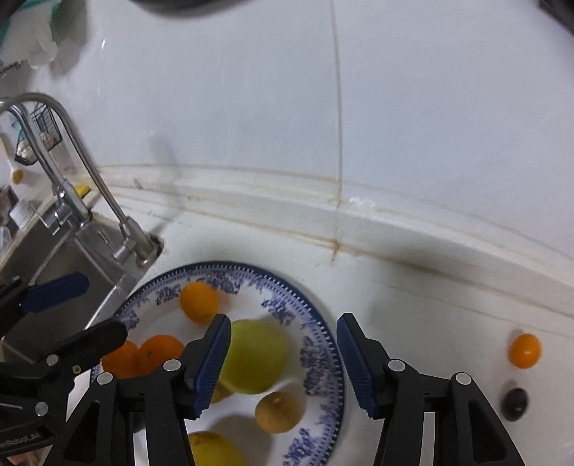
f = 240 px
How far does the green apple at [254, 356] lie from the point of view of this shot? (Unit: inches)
5.0 inches
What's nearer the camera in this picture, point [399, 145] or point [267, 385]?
point [267, 385]
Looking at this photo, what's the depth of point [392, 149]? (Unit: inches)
6.1 inches
